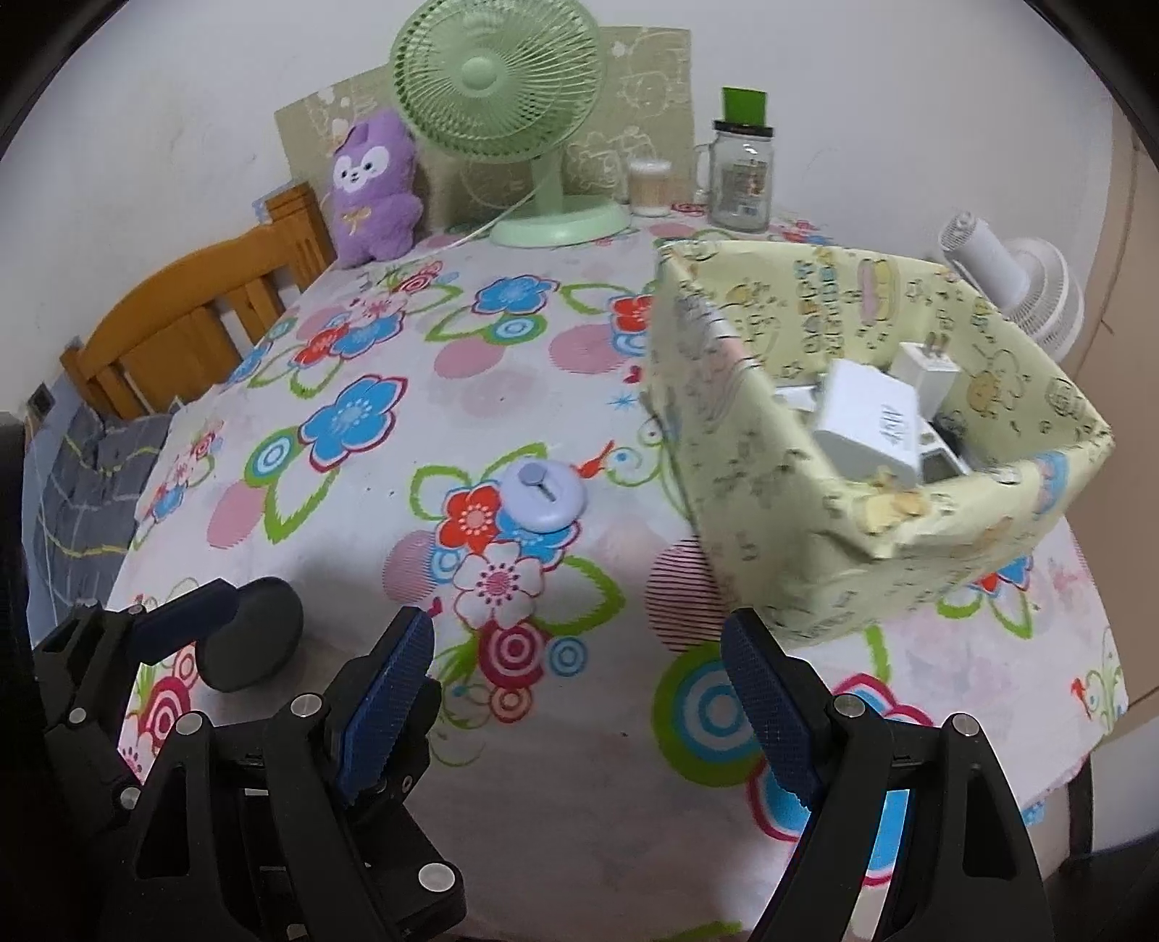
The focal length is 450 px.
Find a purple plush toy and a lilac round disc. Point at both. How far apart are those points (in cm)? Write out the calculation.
Purple plush toy: pixel (372, 188), depth ≈ 41.8 cm
Lilac round disc: pixel (543, 492), depth ≈ 20.6 cm
Offset in the image plane ≈ 45.2 cm
Depth offset = 41.8 − 20.6 = 21.2 cm
Straight-line distance = √(offset in the image plane² + depth offset²) = √(45.2² + 21.2²) = 49.9 cm
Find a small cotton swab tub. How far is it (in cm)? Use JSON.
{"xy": [650, 187], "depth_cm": 45.8}
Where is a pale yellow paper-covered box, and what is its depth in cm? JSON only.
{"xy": [739, 508], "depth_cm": 12.6}
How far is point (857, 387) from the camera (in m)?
0.150
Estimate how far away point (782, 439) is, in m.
0.096
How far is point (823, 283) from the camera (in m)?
0.183
